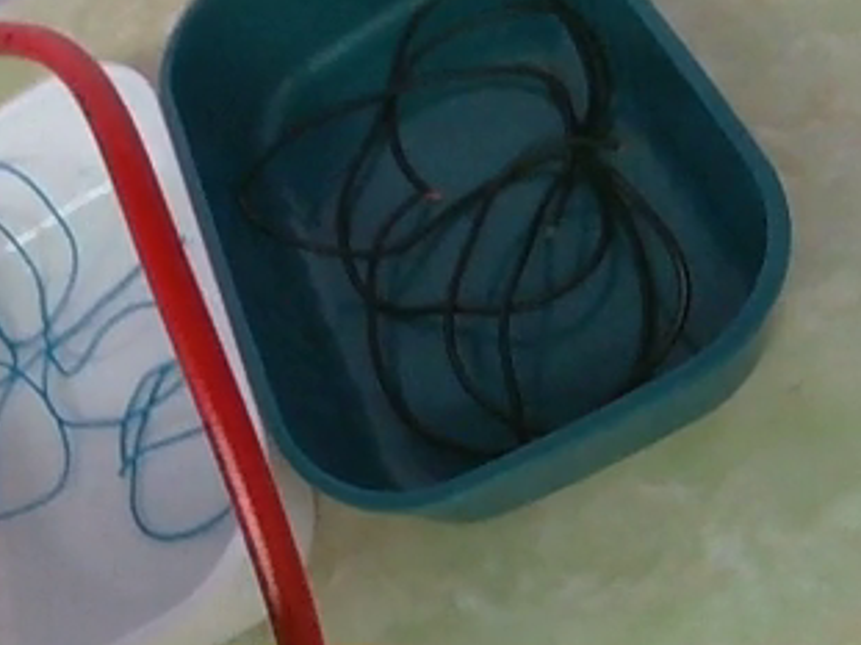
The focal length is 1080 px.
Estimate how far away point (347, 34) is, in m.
0.465
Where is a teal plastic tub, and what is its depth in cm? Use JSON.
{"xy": [294, 34], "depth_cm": 45.8}
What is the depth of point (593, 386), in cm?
35.7
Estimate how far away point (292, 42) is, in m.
0.460
